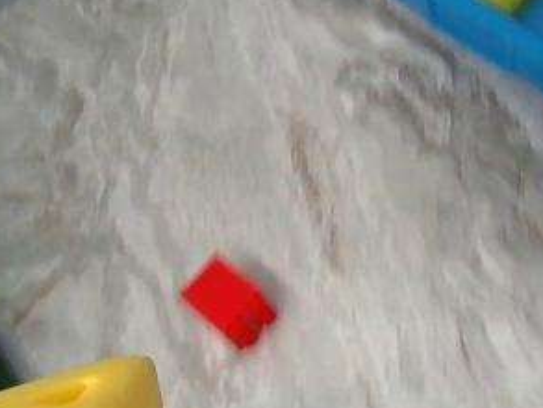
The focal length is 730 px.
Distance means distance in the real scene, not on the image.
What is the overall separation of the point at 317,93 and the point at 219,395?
0.207 m

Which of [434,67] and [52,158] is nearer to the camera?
[434,67]

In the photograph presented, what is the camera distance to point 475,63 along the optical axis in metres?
0.471

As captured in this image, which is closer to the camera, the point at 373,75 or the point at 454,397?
the point at 454,397

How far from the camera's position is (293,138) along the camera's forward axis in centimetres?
48.7

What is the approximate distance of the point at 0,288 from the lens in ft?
1.635

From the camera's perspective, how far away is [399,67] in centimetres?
48.9

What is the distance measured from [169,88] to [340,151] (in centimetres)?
15.1

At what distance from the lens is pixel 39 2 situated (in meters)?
0.646

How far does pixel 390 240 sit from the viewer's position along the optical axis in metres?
0.428

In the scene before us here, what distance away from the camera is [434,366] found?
38.4cm

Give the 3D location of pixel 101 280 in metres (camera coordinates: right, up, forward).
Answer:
(-0.104, -0.046, 0.477)

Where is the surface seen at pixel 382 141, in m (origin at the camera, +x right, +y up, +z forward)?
(0.072, 0.040, 0.464)

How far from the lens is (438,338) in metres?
0.391

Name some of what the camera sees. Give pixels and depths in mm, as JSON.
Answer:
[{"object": "red lego", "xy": [230, 301], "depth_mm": 405}]

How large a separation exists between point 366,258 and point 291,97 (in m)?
0.139

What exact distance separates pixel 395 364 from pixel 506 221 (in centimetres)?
10.3

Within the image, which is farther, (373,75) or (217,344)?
(373,75)
